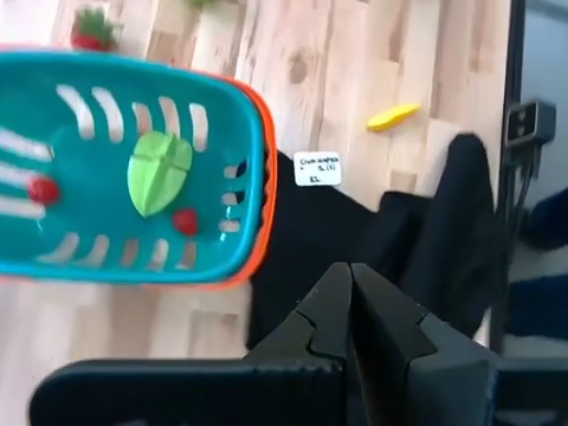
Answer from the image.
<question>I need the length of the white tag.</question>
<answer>Estimated 50 mm.</answer>
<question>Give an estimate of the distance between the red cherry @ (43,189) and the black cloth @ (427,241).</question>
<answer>Around 360 mm, point to point.</answer>
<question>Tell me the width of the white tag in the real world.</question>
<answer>About 35 mm.</answer>
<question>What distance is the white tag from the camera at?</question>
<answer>Somewhere near 404 mm.</answer>
